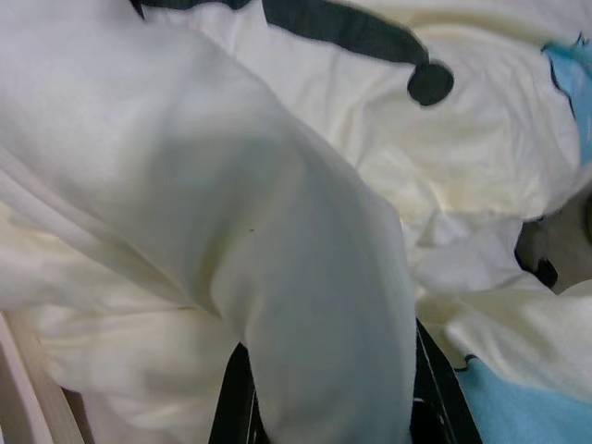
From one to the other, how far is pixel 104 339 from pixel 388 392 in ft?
0.32

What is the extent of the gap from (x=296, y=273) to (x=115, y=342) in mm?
85

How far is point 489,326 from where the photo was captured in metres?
0.11

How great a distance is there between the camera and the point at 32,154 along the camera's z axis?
0.242ft

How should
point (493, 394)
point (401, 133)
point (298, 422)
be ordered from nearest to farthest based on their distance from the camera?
1. point (298, 422)
2. point (493, 394)
3. point (401, 133)

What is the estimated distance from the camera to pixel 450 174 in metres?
0.17

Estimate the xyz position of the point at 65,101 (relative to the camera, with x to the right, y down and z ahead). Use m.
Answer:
(-0.046, -0.024, 0.074)

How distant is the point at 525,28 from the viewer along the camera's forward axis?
8.54 inches

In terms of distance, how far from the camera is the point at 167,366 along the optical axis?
0.11 metres

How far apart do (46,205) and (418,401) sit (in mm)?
87

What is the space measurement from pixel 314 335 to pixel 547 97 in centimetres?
23.0

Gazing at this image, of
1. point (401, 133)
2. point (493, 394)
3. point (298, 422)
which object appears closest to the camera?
point (298, 422)

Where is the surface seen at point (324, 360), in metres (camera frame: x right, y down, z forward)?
(0.004, 0.023, 0.062)

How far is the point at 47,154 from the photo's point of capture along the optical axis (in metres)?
0.07

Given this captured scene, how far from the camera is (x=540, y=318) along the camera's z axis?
0.09 meters

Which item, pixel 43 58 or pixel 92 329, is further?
pixel 92 329

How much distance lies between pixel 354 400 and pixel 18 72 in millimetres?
84

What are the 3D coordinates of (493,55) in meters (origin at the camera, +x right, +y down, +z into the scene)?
(0.111, -0.095, 0.214)

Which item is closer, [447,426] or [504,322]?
[447,426]

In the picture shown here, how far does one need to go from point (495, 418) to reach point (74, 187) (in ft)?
0.34

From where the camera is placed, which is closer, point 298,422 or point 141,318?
point 298,422

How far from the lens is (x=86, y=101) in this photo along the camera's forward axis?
0.08m

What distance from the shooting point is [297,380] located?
6.3cm
